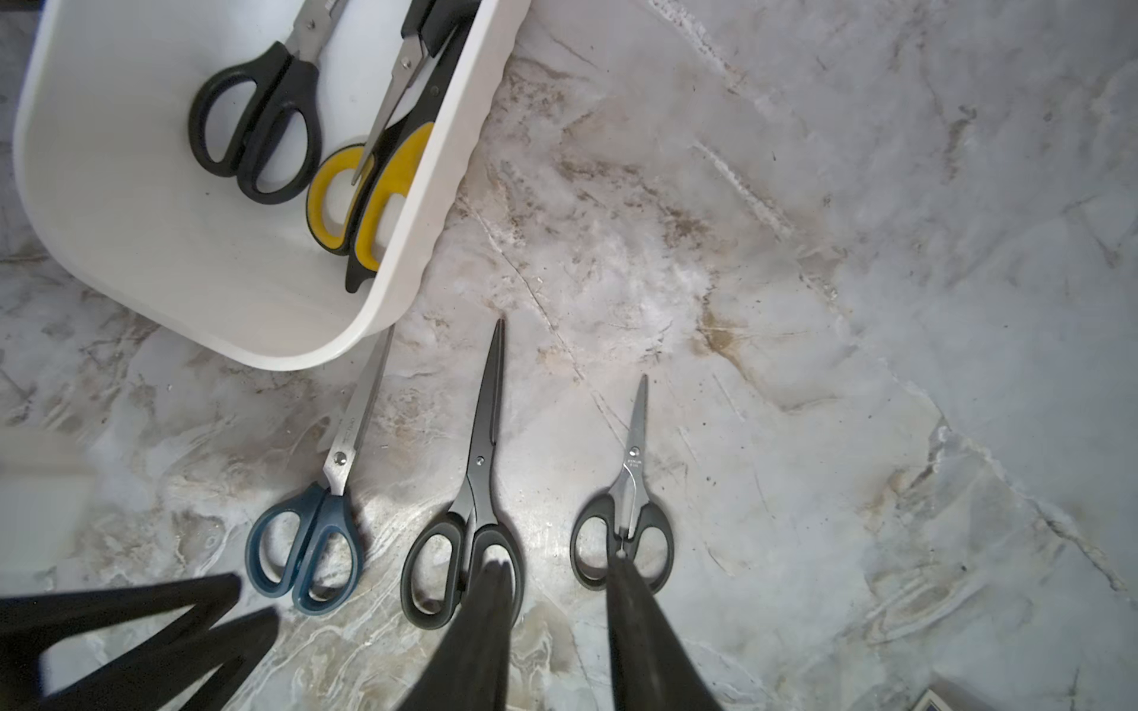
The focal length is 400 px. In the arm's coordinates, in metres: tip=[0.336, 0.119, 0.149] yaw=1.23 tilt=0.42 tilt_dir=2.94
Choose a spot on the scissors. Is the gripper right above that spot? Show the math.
Scissors: pixel (468, 524)
Spot straight below the gripper: (578, 435)
Offset right in the image ≈ -0.064 m
Offset up in the image ≈ -0.052 m
Image right, in the arm's axes = (cos(yaw), sin(yaw)) = (cos(1.23), sin(1.23)) = (0.334, 0.942)
Image up, in the arm's axes = (-sin(yaw), cos(yaw)) = (-0.942, 0.334)
Move = offset right * image right + offset up * image up = -0.064 * (0.334, 0.942) + (-0.052) * (-0.942, 0.334) = (0.028, -0.078) m
Goal = tip + move = (0.336, 0.119) + (0.028, -0.078) = (0.364, 0.041) m
Distance to move = sqrt(0.028^2 + (-0.078)^2) = 0.083 m
Lined up (within 0.02 m)? 0.083 >= 0.02, so no
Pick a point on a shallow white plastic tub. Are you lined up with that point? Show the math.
Shallow white plastic tub: pixel (219, 250)
Spot straight below the gripper: (578, 435)
Offset right in the image ≈ -0.209 m
Offset up in the image ≈ 0.098 m
Image right, in the arm's axes = (cos(yaw), sin(yaw)) = (cos(1.23), sin(1.23)) = (0.334, 0.942)
Image up, in the arm's axes = (-sin(yaw), cos(yaw)) = (-0.942, 0.334)
Move = offset right * image right + offset up * image up = -0.209 * (0.334, 0.942) + 0.098 * (-0.942, 0.334) = (-0.162, -0.164) m
Goal = tip + move = (0.336, 0.119) + (-0.162, -0.164) = (0.174, -0.045) m
Distance to move = sqrt((-0.162)^2 + (-0.164)^2) = 0.231 m
Lined up (within 0.02 m)? 0.231 >= 0.02, so no
